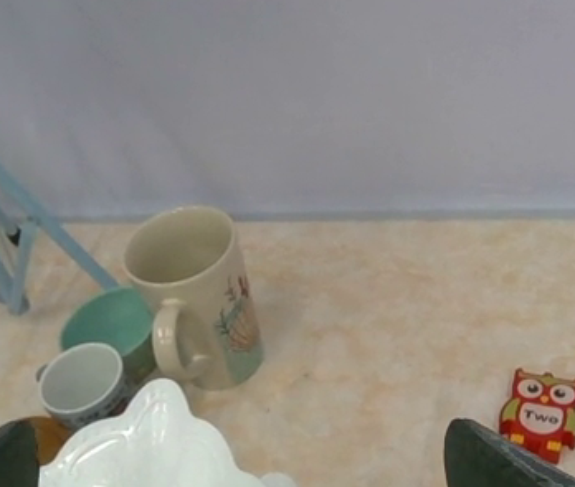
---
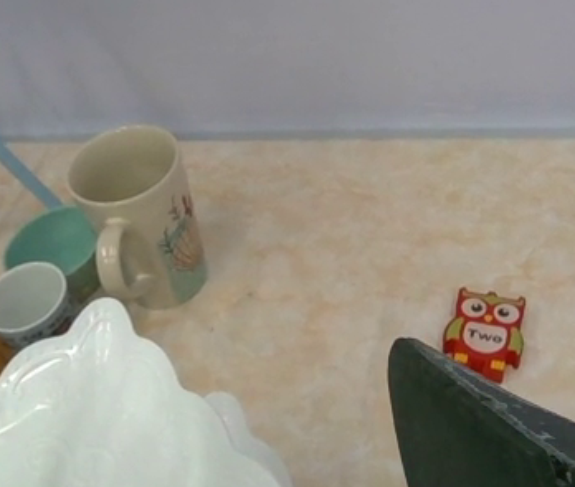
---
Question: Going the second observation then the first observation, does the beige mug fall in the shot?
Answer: yes

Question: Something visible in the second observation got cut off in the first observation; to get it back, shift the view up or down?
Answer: down

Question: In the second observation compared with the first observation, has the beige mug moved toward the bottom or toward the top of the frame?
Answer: toward the top

